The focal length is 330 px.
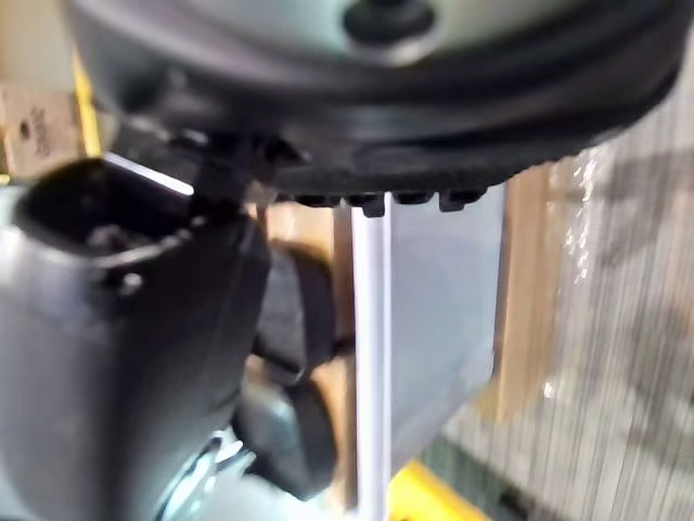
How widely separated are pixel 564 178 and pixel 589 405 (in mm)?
446

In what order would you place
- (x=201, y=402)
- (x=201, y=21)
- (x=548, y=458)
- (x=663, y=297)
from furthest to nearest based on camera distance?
(x=548, y=458) → (x=663, y=297) → (x=201, y=402) → (x=201, y=21)

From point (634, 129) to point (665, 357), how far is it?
0.381m

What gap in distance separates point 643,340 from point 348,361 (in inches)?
21.75

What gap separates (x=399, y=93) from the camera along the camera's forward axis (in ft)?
0.156

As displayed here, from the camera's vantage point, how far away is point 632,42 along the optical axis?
0.138 feet

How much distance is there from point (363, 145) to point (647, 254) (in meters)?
0.687

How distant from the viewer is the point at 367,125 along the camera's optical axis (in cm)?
5.1

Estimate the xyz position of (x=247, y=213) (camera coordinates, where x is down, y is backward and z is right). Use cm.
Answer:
(-1.0, -6.1, -2.0)

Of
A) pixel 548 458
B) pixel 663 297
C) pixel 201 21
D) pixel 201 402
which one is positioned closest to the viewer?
pixel 201 21

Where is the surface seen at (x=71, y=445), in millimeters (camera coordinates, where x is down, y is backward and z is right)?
(27, -49, -43)

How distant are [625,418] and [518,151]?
78.3 cm

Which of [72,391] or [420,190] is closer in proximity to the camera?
[72,391]

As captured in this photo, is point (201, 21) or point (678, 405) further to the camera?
point (678, 405)

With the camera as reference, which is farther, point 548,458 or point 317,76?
point 548,458

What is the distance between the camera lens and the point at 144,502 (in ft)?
0.206

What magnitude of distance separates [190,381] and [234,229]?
0.102ft

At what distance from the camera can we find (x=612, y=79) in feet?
0.154

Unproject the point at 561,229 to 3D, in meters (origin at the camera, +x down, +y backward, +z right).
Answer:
(-0.071, -0.632, 0.398)

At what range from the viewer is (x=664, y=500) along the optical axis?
1.882ft

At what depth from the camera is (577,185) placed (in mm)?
600

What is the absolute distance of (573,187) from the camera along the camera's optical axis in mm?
605

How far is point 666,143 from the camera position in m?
0.499
